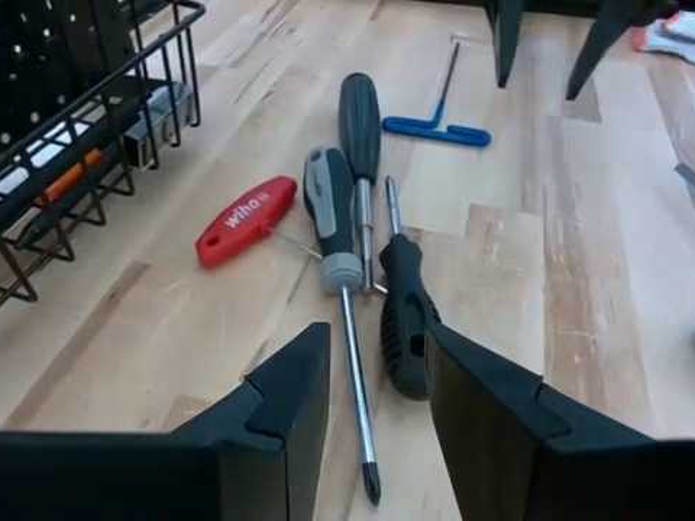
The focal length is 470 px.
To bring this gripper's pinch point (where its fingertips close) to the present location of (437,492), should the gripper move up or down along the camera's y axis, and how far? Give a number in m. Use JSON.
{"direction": "down", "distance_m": 0.069}

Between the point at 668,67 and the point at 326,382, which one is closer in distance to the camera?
the point at 326,382

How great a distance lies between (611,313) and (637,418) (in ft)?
0.187

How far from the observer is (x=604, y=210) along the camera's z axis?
292mm

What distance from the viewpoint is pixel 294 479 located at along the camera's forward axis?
66 mm

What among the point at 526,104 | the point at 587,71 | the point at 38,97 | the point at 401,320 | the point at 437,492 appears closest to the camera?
the point at 437,492

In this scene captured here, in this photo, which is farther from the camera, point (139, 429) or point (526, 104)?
point (526, 104)

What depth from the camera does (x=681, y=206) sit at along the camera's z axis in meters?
0.296

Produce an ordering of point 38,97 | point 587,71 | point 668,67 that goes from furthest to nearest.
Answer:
1. point 668,67
2. point 38,97
3. point 587,71

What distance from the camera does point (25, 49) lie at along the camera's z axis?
0.929 feet

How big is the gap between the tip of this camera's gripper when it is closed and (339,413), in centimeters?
10.1

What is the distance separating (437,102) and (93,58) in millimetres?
263

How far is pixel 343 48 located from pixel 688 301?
358 mm

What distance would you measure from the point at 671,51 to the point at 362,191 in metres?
0.372

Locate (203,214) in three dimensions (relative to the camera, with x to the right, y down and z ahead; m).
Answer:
(-0.088, -0.028, 0.285)

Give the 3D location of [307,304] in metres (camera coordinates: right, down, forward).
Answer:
(-0.020, 0.023, 0.239)

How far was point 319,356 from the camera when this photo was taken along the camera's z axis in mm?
86

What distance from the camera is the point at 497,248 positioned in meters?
0.268

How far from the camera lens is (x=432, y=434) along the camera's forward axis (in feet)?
0.635

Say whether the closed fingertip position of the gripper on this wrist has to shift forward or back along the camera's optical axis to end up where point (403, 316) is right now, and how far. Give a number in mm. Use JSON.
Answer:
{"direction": "forward", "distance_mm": 96}

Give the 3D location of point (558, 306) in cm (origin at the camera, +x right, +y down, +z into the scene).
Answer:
(10.7, 2.3, 24.1)

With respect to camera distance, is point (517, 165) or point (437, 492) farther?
point (517, 165)

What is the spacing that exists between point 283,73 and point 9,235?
0.257 meters

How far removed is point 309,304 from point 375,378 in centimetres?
5.3

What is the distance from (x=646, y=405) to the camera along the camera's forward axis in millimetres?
204

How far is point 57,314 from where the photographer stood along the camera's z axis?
232 mm

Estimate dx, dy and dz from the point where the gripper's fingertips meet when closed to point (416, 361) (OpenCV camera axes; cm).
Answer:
(2.0, 2.1, 8.0)
